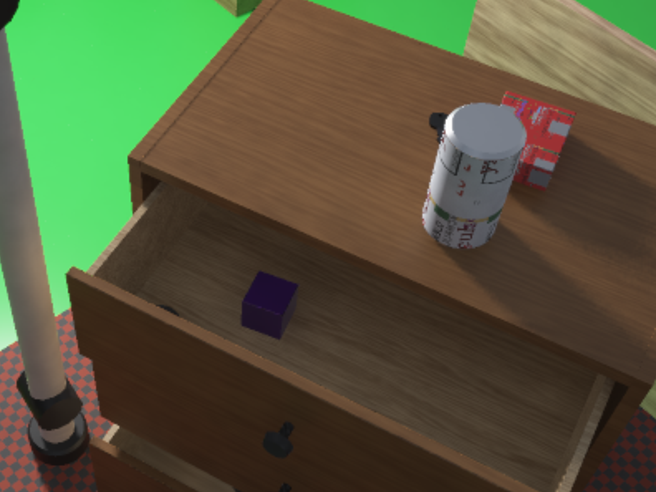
less depth (the can seen at 472,174 vs the cube seen at 269,305) = can
viewer distance to the spot at pixel 78,361 (mm) = 1372
depth of the spot at pixel 491,350 (mm) = 1062
the spot at pixel 123,209 observed depth (mm) = 2476
estimated depth of the spot at pixel 454,443 (mm) = 990
the spot at pixel 620,325 z distance from camera (mm) = 910
the spot at pixel 421,439 camera depth (mm) = 839
